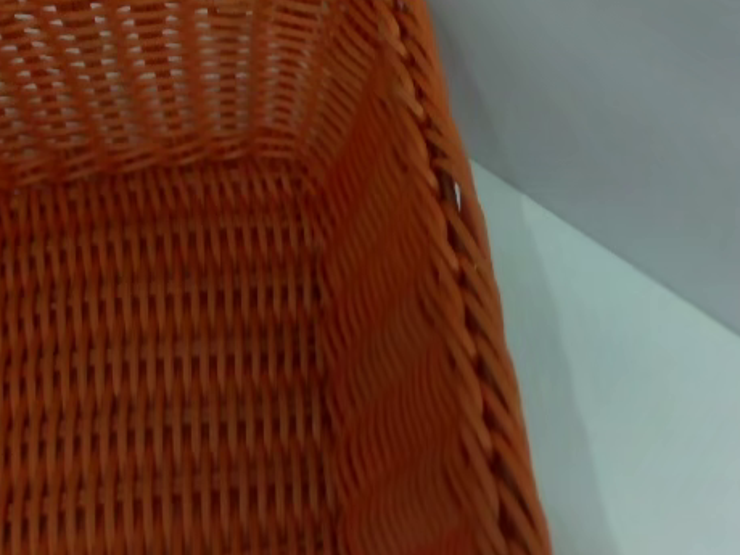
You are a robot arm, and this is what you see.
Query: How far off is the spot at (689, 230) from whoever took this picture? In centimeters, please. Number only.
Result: 32.4
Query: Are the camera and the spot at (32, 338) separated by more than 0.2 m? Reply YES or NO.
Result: YES
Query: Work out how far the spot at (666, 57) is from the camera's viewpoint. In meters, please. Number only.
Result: 0.278
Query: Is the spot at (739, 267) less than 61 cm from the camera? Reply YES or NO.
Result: YES
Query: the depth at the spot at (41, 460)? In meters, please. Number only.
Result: 0.320
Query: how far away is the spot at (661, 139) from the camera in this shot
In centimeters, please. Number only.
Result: 30.3
